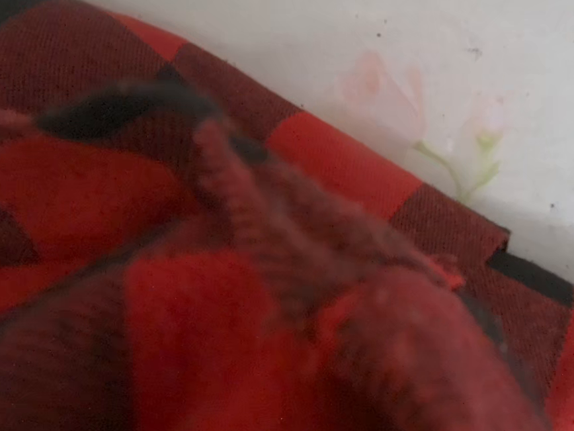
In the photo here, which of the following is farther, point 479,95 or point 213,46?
point 213,46

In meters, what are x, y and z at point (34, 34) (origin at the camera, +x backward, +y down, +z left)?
(-0.148, -0.047, 0.066)

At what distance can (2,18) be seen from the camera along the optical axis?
153mm

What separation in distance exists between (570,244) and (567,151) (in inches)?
1.04

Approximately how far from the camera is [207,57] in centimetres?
13.9

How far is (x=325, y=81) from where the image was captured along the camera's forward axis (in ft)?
0.464

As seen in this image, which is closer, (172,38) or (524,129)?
(524,129)

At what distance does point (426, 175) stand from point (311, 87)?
0.145ft

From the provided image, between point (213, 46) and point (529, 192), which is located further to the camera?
point (213, 46)

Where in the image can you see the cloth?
(196, 323)

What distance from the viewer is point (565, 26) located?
119 mm

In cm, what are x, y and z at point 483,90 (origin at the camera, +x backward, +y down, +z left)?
(-12.6, -3.6, -6.0)

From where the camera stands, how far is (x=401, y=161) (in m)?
0.134

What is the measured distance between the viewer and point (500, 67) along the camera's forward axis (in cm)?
12.5

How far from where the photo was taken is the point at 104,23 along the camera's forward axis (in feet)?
0.478

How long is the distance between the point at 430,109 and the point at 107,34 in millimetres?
94

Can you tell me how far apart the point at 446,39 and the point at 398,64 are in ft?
0.054

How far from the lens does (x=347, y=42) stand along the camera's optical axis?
140mm
